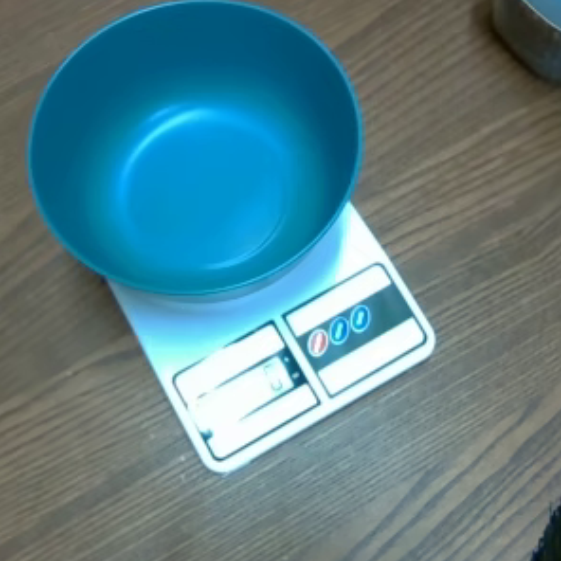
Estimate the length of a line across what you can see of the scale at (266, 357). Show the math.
Real span: about 15.1 cm
Edges: (162, 382), (390, 263)
Apparent span = sqrt((390 - 162)^2 + (382 - 263)^2) = 257 px
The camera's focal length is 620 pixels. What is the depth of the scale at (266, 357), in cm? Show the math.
Distance = focal length * real span / apparent span = 620 * 15.1 / 257 = 36.4 cm
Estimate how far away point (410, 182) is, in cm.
40.3
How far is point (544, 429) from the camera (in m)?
0.352
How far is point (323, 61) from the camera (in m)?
0.318
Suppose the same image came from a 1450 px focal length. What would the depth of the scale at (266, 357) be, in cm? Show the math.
Distance = focal length * real span / apparent span = 1450 * 15.1 / 257 = 85.2 cm
